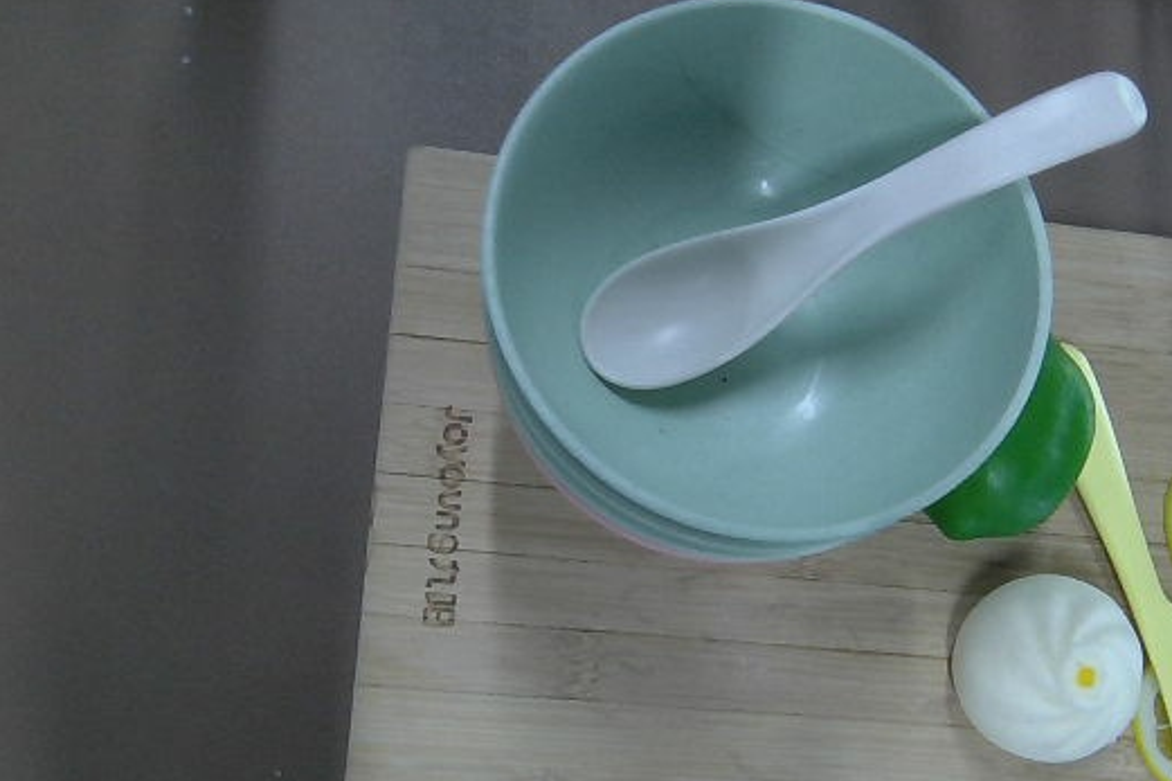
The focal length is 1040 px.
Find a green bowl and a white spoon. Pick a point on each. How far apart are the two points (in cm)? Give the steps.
Green bowl: pixel (709, 113), depth ≈ 28.1 cm
White spoon: pixel (682, 309), depth ≈ 28.3 cm
Difference in the image plane ≈ 5.3 cm
Depth difference = 28.3 - 28.1 = 0.2 cm
Straight-line distance = √(difference in the image plane² + depth difference²) = √(5.3² + 0.2²) = 5.3 cm
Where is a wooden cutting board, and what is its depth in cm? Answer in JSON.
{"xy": [603, 721], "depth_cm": 33.9}
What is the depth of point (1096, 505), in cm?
35.6
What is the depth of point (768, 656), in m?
0.347
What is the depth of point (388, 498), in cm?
33.6
